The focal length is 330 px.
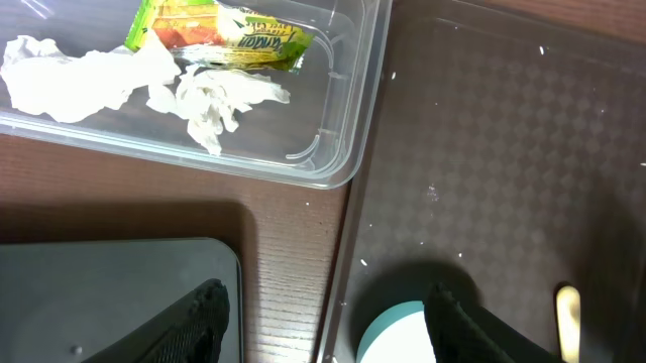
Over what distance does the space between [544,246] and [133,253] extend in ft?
1.144

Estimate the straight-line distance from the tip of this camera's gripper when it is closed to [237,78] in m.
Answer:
0.173

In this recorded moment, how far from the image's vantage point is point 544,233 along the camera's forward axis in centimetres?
29.0

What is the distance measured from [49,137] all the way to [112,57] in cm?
8.8

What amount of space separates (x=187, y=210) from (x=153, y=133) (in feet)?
0.213

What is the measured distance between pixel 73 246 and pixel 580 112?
44.1cm

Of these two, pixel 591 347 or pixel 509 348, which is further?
pixel 591 347

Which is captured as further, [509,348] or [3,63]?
[3,63]

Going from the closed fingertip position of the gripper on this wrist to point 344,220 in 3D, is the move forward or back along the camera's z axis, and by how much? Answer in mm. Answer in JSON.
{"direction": "forward", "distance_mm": 178}

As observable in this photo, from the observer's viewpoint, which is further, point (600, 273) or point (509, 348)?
point (600, 273)

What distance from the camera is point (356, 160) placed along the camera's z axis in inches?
6.60

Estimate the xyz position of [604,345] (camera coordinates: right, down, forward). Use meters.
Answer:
(0.256, 0.150, 0.299)

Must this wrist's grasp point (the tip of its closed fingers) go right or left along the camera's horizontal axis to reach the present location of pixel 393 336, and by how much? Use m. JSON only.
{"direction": "right", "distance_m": 0.053}

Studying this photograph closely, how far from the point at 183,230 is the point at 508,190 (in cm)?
27.7

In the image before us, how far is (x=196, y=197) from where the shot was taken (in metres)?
0.262

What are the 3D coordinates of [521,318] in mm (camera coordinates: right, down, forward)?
(175, 122, 290)

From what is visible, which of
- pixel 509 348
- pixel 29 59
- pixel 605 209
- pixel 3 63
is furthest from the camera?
pixel 605 209

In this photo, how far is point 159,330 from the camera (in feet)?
0.212

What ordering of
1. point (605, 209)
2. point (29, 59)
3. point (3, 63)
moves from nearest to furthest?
1. point (29, 59)
2. point (3, 63)
3. point (605, 209)

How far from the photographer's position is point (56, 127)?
0.814ft

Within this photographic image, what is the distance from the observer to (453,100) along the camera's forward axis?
0.915 feet

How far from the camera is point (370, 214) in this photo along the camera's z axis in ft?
0.901

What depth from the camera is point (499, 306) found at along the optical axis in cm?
28.8

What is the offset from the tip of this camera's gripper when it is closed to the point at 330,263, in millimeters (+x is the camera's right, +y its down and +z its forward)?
(5, 35, 180)

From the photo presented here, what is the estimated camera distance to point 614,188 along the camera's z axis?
11.65 inches

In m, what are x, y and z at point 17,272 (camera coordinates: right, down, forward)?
(-0.236, 0.070, 0.249)

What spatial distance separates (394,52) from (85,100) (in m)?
0.238
